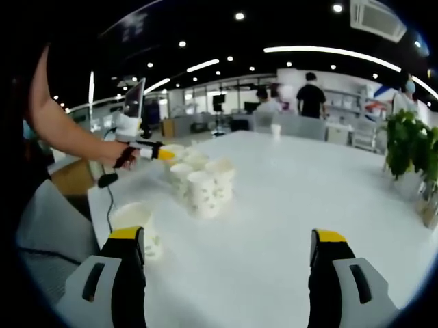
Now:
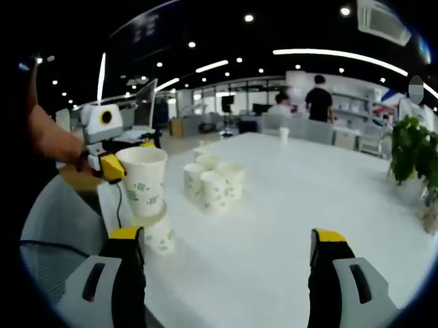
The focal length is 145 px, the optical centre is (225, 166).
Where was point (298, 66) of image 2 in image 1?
[289, 64]
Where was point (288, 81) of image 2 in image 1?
[279, 79]
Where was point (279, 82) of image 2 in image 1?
[270, 80]
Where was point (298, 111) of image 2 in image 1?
[289, 108]
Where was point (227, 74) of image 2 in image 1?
[218, 73]
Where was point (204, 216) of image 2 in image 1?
[192, 219]
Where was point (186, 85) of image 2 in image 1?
[177, 85]
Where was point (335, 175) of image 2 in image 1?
[329, 171]
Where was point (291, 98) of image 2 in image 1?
[283, 95]
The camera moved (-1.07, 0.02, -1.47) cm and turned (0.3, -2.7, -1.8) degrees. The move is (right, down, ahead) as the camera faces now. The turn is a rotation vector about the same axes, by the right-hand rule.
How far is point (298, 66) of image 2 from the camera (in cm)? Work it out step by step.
Match in image 1: (289, 64)
Lens distortion: too large to triangulate
Depth ~ 329.1 cm
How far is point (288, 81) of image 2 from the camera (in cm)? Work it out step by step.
Match in image 1: (279, 79)
Lens distortion: too large to triangulate
Depth ~ 393.5 cm
